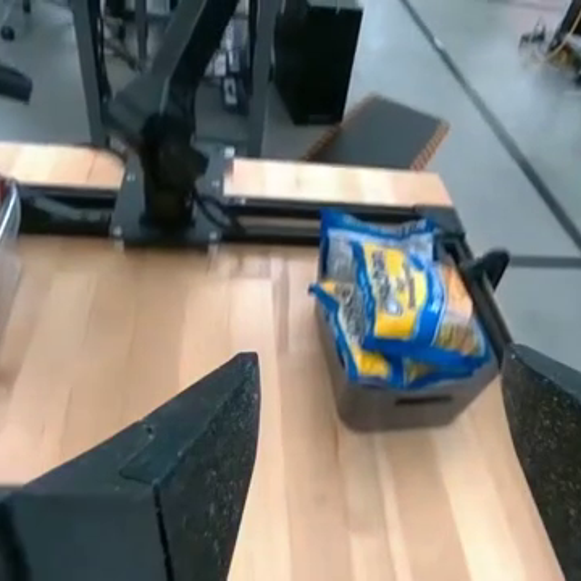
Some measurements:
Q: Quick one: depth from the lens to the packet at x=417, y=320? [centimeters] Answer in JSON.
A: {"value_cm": 41.8}
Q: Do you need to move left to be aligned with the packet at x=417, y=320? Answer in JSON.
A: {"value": false}
